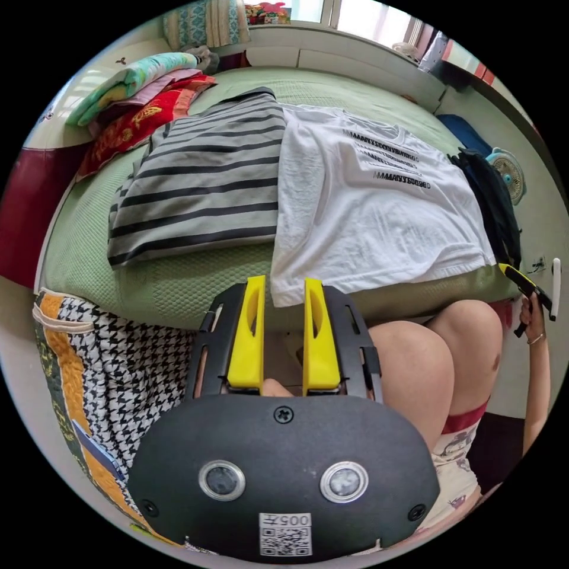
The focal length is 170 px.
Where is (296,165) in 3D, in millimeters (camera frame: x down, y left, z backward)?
(-207, -16, -235)

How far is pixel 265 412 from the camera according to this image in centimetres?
4.8

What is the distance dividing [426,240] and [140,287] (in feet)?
1.83

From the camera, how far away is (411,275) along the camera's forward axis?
0.26m

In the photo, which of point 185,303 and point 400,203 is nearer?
point 185,303

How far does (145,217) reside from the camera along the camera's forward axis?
0.19 m

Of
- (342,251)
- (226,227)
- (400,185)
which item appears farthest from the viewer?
(400,185)

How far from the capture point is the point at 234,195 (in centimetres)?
22.8

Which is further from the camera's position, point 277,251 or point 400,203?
point 400,203

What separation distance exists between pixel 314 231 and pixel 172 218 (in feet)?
0.73

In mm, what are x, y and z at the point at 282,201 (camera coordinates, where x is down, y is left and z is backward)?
(-133, 7, -235)

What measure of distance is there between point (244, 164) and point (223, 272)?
18.3cm

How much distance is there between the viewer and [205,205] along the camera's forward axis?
21.9cm

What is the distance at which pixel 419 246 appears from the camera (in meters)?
0.27

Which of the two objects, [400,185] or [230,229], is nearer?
[230,229]

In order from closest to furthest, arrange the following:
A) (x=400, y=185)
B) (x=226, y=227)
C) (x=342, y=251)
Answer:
(x=226, y=227), (x=342, y=251), (x=400, y=185)

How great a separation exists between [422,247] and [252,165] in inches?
14.06

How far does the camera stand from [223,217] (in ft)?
0.73

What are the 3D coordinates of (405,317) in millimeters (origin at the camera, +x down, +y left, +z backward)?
(67, -267, -316)

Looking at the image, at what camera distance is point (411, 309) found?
0.977ft

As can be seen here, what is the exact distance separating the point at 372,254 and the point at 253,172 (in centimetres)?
23.9

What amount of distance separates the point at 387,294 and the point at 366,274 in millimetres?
60

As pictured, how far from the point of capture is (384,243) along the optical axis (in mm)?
263
